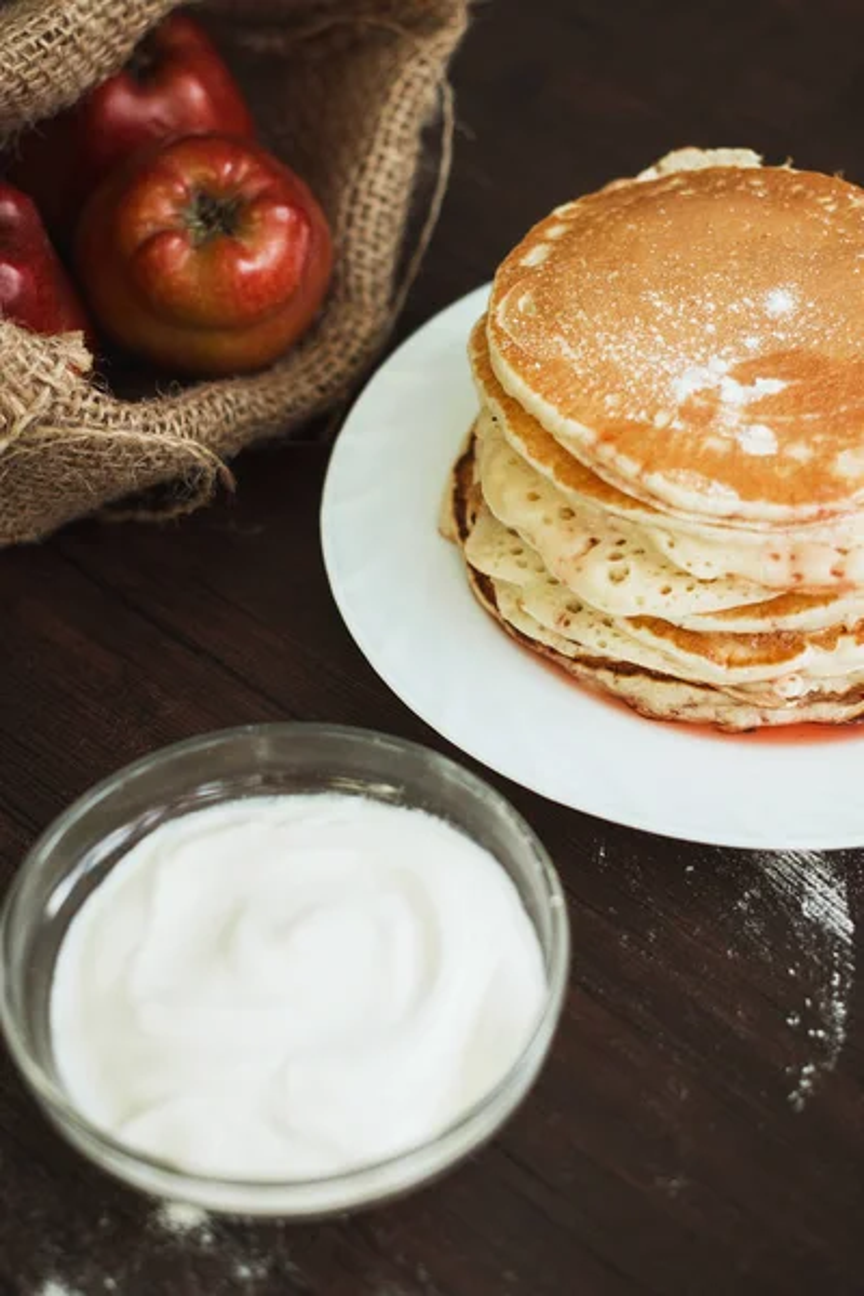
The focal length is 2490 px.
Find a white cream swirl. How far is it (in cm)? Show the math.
Position in the image: (294, 988)
Edges: (52, 1031), (536, 940)
Size in pixels = √((536 − 52)² + (1031 − 940)²) = 492 px
Physical size ≈ 10.3 cm
Distance from the camera = focal length × physical size / size in pixels = 2490 × 10.3 / 492 = 52.1 cm
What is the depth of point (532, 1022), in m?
0.519
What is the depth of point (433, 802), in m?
0.562
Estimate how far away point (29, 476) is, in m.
0.628
